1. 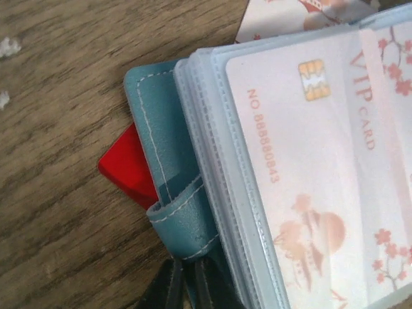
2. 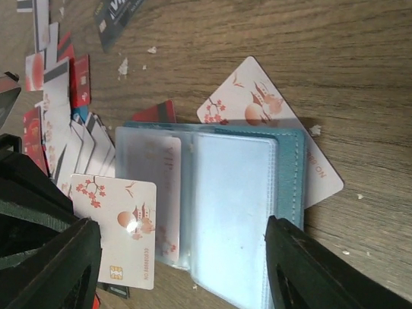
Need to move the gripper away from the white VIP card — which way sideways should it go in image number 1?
left
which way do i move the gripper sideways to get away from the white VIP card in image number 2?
right
